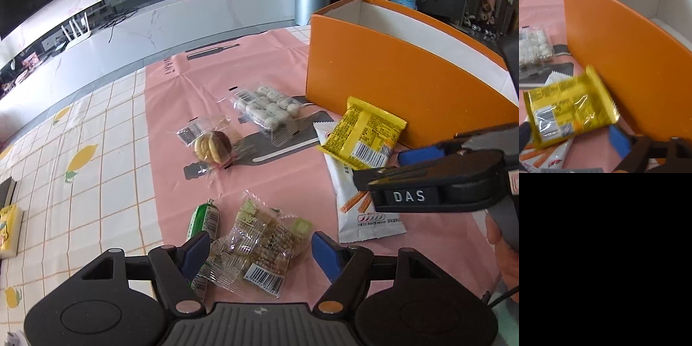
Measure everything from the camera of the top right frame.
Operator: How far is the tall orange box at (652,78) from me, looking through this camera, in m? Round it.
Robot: 0.12 metres
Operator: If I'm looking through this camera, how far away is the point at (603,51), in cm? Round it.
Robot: 16 centimetres
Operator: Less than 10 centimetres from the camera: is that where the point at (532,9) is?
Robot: no
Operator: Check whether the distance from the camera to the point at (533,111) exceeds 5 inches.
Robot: yes
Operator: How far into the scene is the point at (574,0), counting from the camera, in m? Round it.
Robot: 0.16 metres
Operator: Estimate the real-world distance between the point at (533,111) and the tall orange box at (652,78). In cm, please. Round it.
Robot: 11 centimetres
